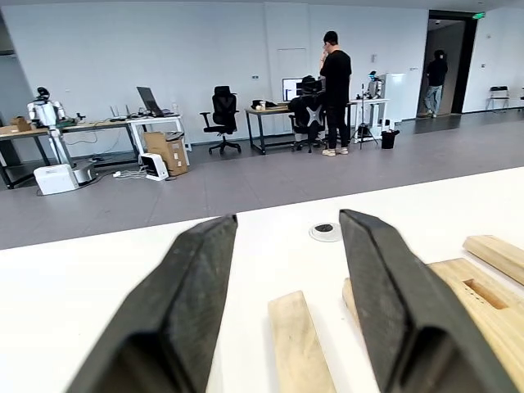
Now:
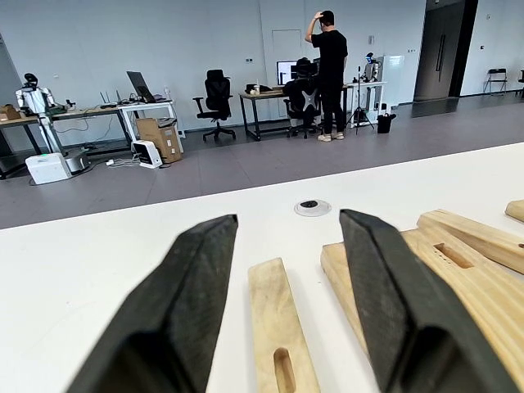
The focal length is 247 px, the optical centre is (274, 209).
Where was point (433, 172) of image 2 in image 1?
[447, 197]
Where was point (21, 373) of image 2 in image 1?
out of view
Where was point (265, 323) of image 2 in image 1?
[294, 370]
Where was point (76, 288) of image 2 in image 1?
[91, 318]
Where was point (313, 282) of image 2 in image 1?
[336, 319]
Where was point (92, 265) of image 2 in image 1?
[107, 292]
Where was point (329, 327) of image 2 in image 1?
[358, 373]
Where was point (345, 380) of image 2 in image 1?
out of view
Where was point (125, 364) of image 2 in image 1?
on the gripper
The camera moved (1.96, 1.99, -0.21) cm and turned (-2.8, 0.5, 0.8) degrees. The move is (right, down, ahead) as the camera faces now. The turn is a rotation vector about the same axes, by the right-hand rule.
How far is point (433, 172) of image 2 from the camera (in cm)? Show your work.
In image 1: (447, 197)
Lens distortion: small
Without the rotation = (447, 197) rotated by (2.8, -0.5, -0.8) degrees = (444, 183)
Disparity in x = 444 - 433 = 11 px
Pixels from centre = 444 - 274 = 170 px
Depth = (focal length * move right - pixels from centre * move ahead) / disparity = (247 * 1.96 - 170 * (-0.21)) / 11 = (484.12 - (-35.7)) / 11 = 519.82 / 11 = 47.3 cm
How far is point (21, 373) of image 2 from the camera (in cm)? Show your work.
In image 1: out of view, so can't triangulate
Depth by eye: about 19.0 cm
